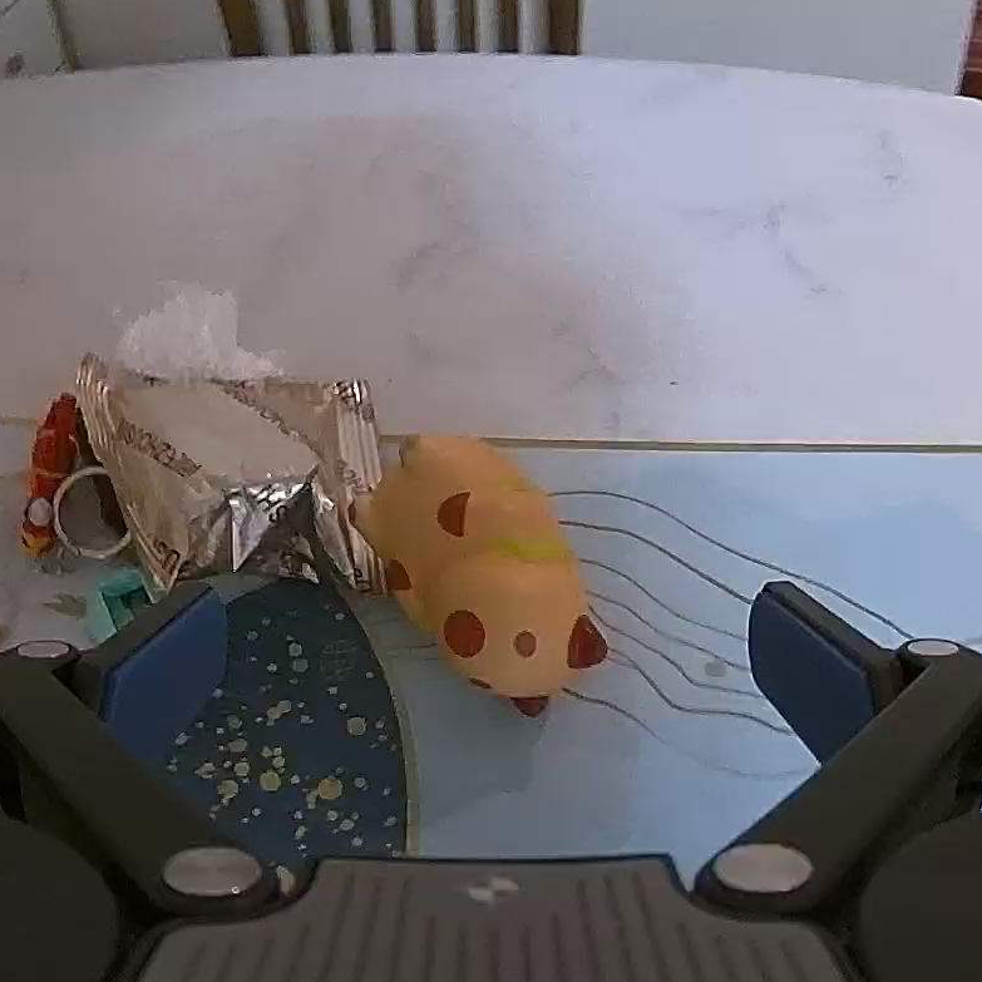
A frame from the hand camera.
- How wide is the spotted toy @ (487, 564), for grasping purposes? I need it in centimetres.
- Somewhere near 4.5 centimetres.
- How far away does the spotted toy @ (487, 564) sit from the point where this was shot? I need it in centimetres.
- Roughly 22.0 centimetres.
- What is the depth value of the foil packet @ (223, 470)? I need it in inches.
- I'd estimate 9.6 inches.
